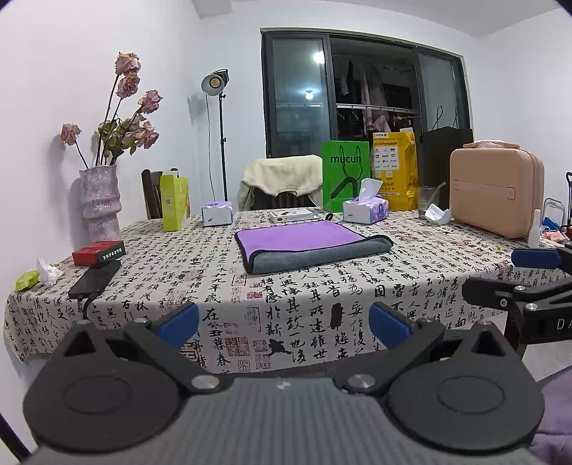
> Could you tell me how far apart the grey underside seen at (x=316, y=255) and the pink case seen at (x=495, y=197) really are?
52.1 centimetres.
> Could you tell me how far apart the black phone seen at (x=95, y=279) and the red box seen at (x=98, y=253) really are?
11.2 centimetres.
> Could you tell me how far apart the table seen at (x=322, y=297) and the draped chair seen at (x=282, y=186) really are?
148.5 centimetres.
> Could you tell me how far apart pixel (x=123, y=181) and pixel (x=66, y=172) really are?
37.3 centimetres.
